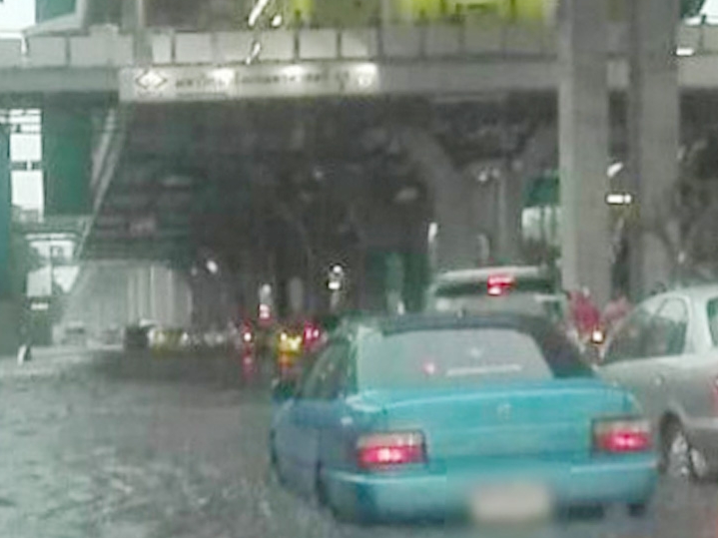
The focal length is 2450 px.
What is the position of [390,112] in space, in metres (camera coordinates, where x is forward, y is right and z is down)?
(63.43, 0.82, -4.05)

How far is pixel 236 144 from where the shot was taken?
229 ft

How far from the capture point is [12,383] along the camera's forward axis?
52869mm

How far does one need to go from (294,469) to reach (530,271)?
2184 centimetres

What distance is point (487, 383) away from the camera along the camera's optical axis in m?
14.2

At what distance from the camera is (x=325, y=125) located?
66.1m

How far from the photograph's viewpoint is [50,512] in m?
18.0

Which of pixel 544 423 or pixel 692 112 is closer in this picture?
pixel 544 423

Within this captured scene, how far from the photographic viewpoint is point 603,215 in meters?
49.0

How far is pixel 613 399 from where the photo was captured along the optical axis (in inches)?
550

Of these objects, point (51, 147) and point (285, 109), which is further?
point (51, 147)

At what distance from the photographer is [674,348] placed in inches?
711

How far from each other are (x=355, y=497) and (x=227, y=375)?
3737 cm

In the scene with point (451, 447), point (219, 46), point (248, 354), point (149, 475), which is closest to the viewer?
point (451, 447)

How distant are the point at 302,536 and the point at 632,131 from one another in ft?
124

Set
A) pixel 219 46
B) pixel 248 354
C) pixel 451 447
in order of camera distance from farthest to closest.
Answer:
pixel 248 354 → pixel 219 46 → pixel 451 447

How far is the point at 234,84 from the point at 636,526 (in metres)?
40.8

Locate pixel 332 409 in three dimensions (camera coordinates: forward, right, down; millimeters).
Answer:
(14612, -161, 841)

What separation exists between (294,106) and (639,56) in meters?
12.3

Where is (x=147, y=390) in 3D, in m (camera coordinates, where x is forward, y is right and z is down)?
(43.64, -3.78, 2.18)

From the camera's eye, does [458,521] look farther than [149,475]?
No

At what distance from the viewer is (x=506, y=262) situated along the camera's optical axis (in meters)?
67.5

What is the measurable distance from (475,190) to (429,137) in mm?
2753
